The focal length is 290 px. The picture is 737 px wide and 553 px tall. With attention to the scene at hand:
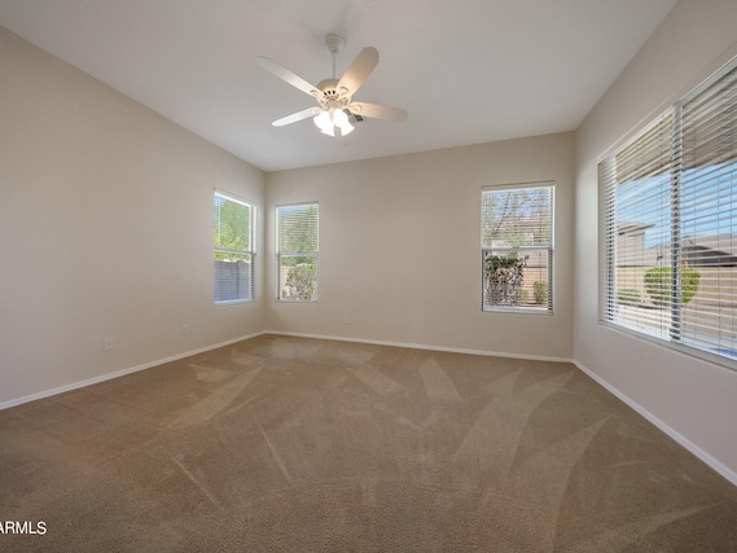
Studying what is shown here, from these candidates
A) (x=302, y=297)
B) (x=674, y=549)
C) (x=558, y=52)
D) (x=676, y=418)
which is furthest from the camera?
(x=302, y=297)

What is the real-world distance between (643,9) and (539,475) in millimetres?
2941

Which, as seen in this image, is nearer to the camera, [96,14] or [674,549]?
[674,549]

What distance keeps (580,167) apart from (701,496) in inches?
120

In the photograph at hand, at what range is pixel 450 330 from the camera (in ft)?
12.7

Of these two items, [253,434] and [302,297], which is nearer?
[253,434]

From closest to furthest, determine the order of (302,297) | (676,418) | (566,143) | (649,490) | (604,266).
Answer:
(649,490) < (676,418) < (604,266) < (566,143) < (302,297)

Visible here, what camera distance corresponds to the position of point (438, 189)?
393cm

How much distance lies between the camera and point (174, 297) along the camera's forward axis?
3.38m

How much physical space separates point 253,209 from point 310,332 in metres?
2.22

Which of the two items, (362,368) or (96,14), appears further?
(362,368)

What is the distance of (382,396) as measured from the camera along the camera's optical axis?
2.44 m

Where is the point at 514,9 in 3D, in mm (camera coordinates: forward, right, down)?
(1859, 949, -1733)

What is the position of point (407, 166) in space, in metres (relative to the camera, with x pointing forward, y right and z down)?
(4.09, 0.55, -1.58)

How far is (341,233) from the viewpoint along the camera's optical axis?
14.5ft

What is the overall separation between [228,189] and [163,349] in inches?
89.4

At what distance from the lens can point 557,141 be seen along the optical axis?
3454mm

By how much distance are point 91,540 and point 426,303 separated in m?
3.51

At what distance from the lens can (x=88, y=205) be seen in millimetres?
2559

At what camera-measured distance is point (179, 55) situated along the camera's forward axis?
89.3 inches

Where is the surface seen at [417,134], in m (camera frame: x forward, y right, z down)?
(3.49, 0.60, -1.74)

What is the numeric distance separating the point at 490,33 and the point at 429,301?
2.84 metres

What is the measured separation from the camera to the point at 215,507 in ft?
4.15
